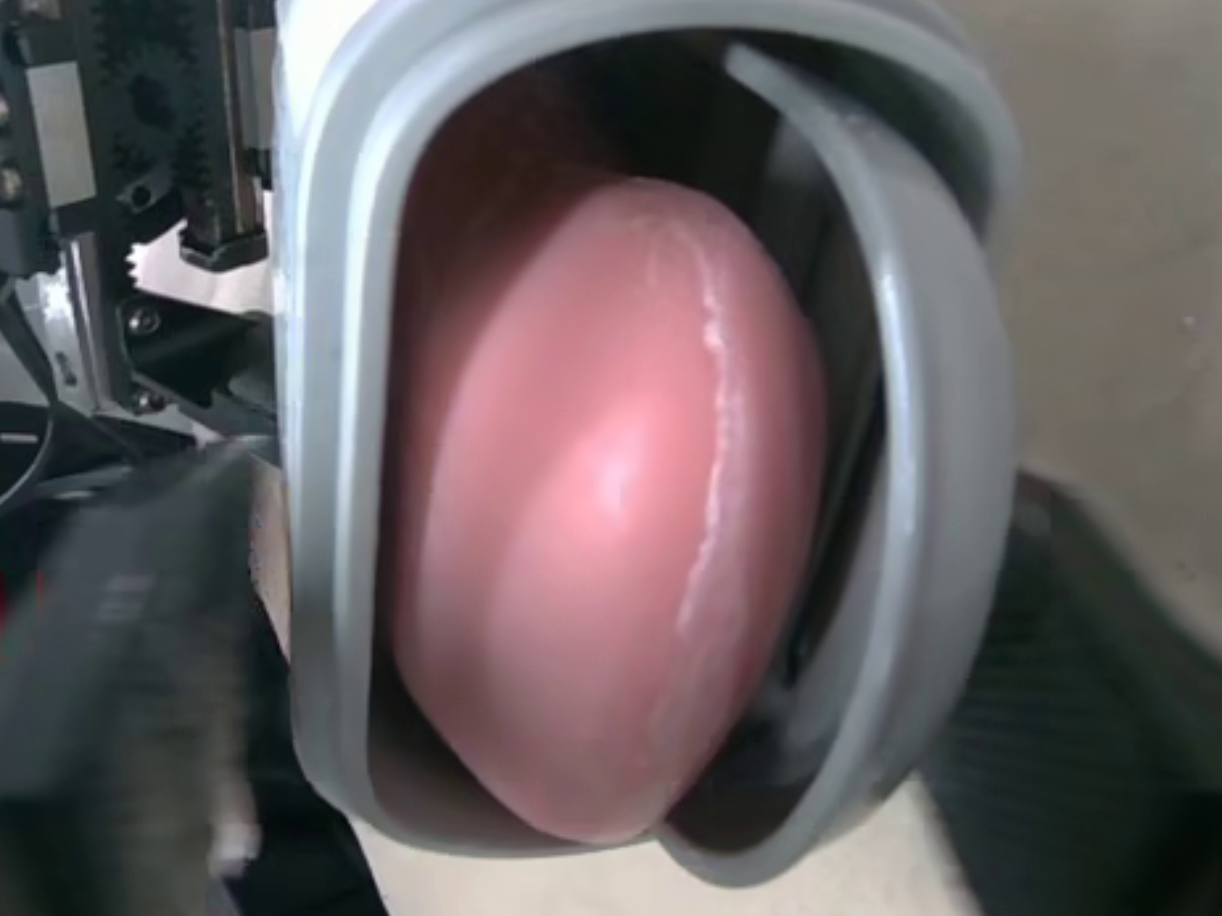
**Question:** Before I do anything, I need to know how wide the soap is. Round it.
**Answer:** 3 centimeters

